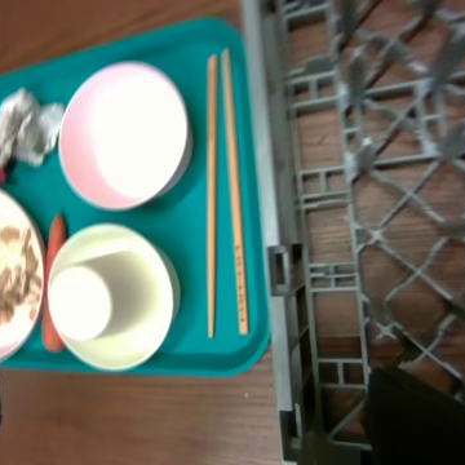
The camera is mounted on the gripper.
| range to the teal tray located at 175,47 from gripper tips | 346 mm. |
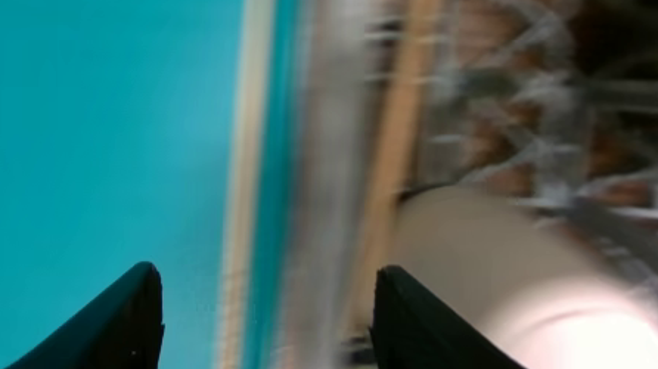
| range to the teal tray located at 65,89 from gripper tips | 198 mm. |
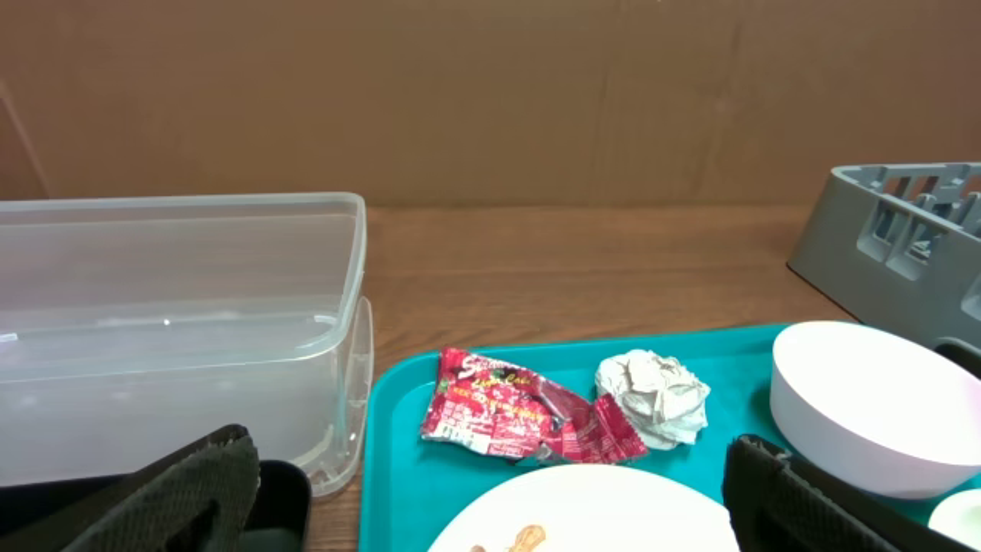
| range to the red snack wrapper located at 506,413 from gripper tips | 214 mm. |
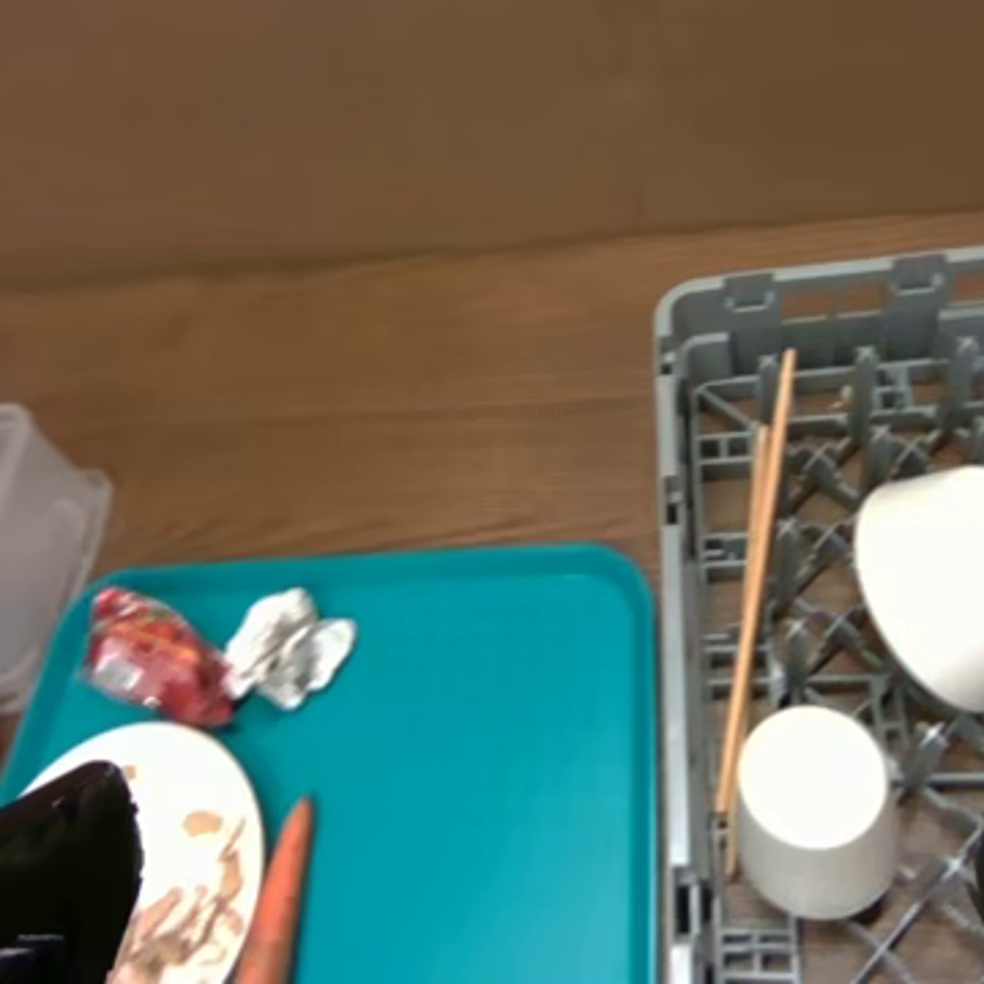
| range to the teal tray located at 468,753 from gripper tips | 435 mm. |
